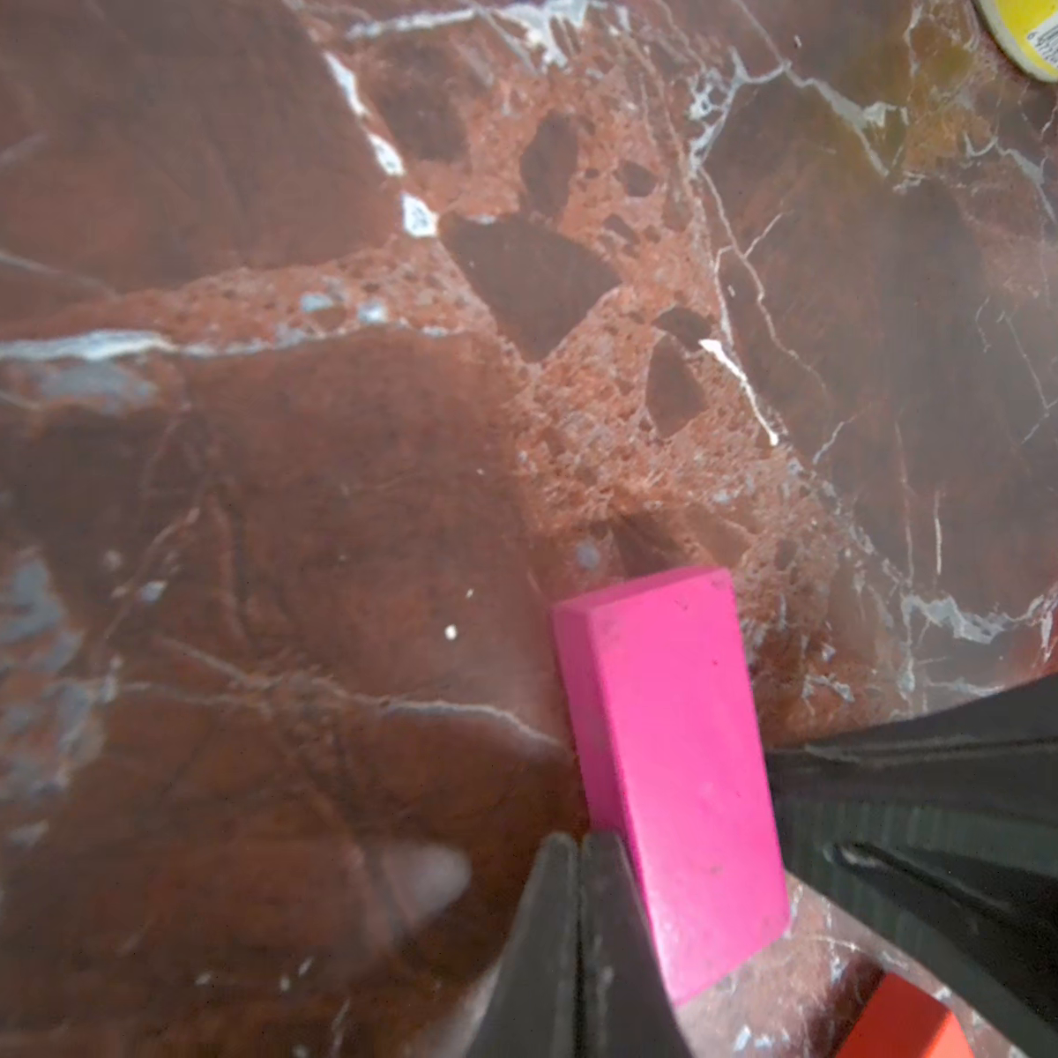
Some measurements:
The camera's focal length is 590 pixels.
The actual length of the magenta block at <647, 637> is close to 6 centimeters.
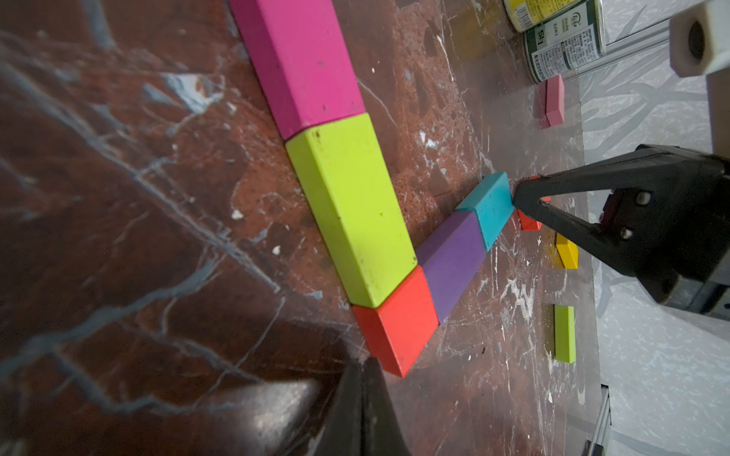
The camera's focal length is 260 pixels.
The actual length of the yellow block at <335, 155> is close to 6 centimeters.
